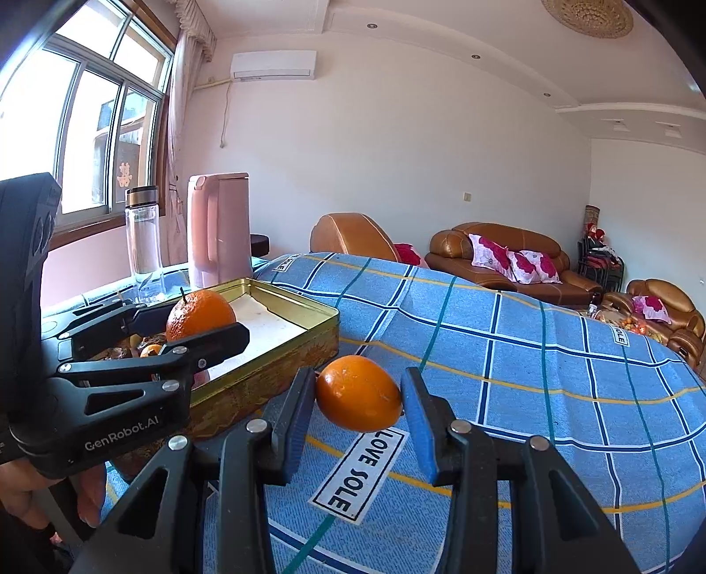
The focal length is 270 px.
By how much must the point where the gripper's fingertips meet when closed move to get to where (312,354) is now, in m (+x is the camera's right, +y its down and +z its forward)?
(-0.047, 0.016, 0.147)

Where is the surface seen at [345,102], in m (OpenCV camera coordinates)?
(-0.102, -1.894, 2.040)

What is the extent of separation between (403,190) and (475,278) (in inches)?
45.16

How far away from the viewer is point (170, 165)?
1643 millimetres

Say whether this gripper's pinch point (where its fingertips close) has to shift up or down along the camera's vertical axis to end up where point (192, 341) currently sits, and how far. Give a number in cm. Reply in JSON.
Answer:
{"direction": "up", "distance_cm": 1.8}

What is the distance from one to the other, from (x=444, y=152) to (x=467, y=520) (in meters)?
2.982

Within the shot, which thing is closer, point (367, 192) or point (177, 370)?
point (177, 370)

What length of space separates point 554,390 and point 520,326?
0.111 m

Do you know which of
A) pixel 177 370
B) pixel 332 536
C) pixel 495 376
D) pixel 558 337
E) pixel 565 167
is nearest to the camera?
pixel 177 370

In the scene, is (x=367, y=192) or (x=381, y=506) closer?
(x=381, y=506)

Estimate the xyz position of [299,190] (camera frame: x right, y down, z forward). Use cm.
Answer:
(-52.5, -104.6, 232.3)

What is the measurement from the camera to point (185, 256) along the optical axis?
6.654 feet

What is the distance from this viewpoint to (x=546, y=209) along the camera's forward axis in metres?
2.788

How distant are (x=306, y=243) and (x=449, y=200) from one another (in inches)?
61.11

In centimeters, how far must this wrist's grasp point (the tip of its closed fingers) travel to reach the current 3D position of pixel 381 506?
9.8

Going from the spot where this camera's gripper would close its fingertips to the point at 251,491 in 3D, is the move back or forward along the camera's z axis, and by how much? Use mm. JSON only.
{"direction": "back", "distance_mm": 79}

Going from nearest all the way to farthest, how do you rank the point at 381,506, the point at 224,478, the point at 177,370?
the point at 224,478, the point at 177,370, the point at 381,506

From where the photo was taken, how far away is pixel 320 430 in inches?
8.03

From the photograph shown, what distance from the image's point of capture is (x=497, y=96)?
85.17 inches

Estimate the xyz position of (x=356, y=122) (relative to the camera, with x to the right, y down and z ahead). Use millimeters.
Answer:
(6, -1707, 2142)

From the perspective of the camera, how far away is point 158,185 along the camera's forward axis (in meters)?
1.622

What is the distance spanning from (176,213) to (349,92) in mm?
1923

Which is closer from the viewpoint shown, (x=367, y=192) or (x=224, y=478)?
(x=224, y=478)

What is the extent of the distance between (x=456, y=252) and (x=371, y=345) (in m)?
2.309

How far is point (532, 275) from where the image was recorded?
85.91 inches

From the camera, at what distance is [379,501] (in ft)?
0.477

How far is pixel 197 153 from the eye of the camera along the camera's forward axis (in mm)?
1951
